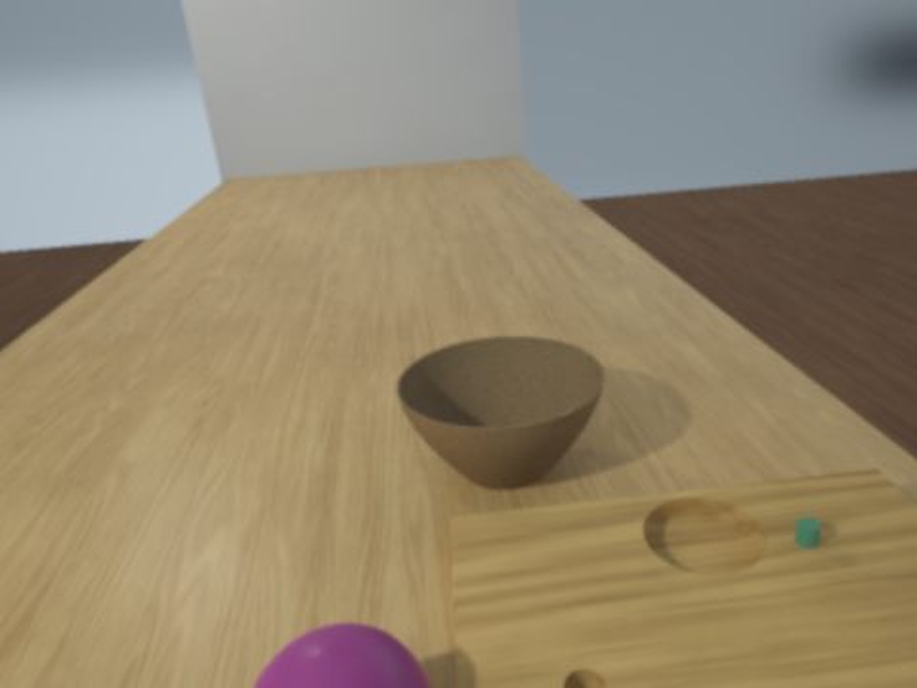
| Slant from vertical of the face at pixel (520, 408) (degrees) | 35 deg |
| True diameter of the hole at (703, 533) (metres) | 0.050 meters |
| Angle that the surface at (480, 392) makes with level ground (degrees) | 59 deg |
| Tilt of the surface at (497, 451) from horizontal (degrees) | 66 deg |
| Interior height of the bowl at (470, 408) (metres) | 0.050 meters |
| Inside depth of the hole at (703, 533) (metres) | 0.010 meters |
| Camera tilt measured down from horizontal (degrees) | 23 deg |
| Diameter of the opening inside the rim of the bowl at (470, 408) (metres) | 0.106 meters |
